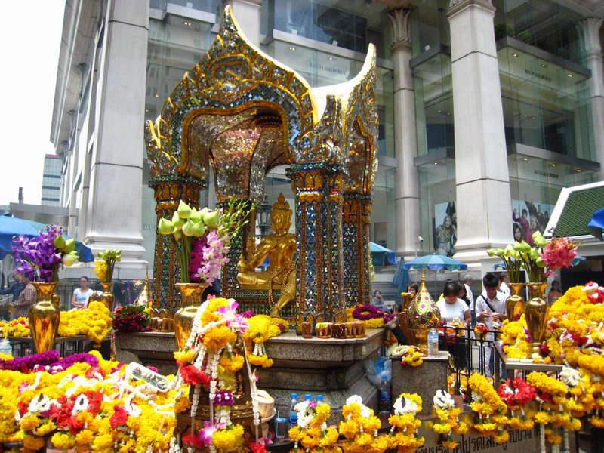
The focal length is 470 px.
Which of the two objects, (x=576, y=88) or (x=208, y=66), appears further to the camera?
(x=576, y=88)

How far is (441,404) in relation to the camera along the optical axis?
4.20m

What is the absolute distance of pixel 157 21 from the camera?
1534cm

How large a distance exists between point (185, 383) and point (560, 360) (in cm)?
393

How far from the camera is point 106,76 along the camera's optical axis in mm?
13141

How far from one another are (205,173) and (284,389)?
11.7ft

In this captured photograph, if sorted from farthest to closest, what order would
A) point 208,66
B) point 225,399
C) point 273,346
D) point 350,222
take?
point 350,222 > point 208,66 > point 273,346 > point 225,399

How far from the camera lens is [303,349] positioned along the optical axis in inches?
201

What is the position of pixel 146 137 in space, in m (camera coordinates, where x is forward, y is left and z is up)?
(6.88, 2.27, 1.31)

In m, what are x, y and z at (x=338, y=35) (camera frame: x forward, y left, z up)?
(20.42, -1.59, 8.33)

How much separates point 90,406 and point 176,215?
1.77 metres

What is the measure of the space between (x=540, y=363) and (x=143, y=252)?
33.5ft

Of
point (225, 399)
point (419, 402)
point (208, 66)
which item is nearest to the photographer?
point (225, 399)

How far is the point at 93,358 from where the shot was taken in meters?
5.03

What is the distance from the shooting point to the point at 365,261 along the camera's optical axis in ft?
26.7

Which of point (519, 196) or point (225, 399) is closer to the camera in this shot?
point (225, 399)

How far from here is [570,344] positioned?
504 cm

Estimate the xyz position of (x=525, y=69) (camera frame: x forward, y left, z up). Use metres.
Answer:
(20.38, -9.69, 6.80)

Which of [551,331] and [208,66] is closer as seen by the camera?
[551,331]

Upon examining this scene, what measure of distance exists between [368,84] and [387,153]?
1455 centimetres

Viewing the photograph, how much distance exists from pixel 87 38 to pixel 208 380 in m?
21.0

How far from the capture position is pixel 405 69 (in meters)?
21.4

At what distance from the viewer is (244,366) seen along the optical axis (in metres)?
3.61
